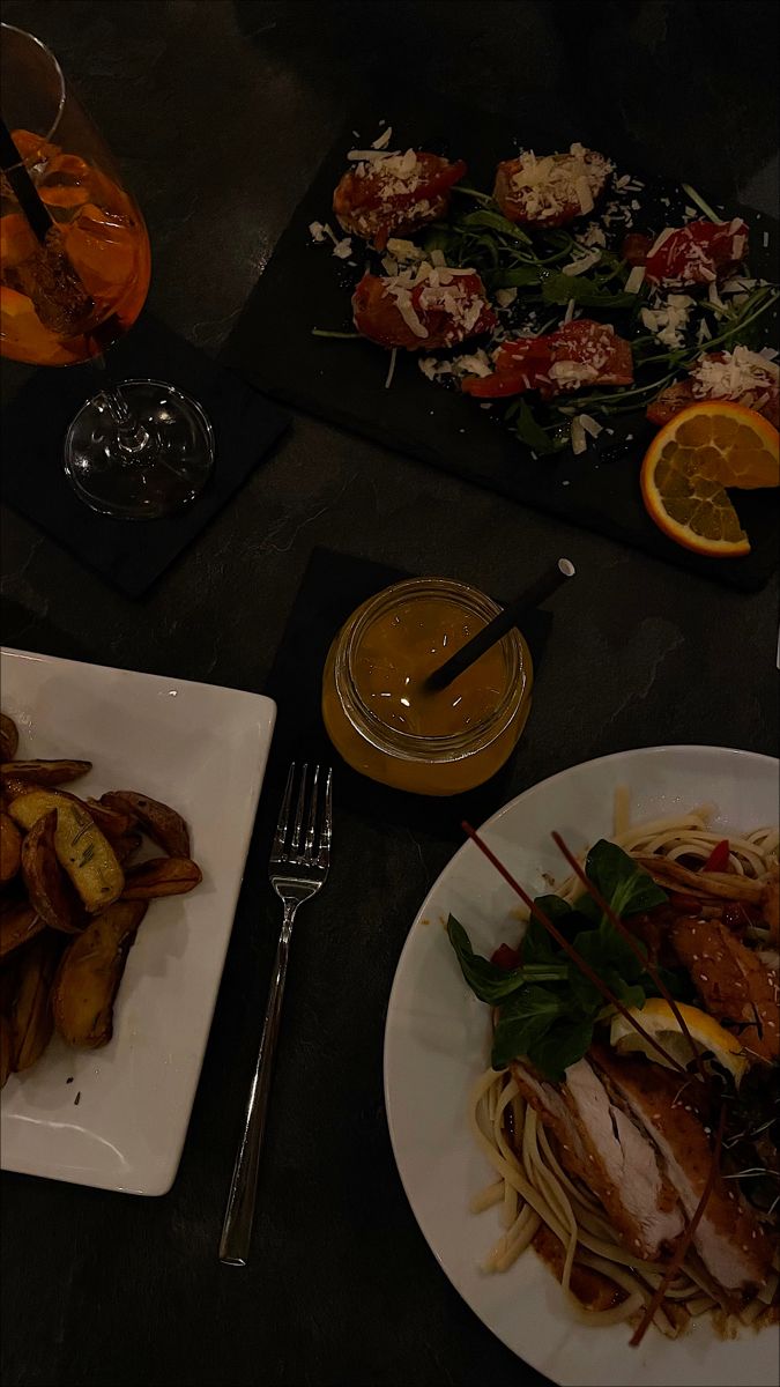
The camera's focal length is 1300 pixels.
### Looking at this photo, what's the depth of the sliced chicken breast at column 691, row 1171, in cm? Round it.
Approx. 46 cm

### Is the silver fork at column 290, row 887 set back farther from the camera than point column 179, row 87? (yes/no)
No

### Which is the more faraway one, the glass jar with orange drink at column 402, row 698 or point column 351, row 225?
Point column 351, row 225

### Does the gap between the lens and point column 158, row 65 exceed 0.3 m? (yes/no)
Yes

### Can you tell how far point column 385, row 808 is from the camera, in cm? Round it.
Approx. 53 cm

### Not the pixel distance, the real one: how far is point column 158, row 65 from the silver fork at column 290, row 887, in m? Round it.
Approx. 0.40 m

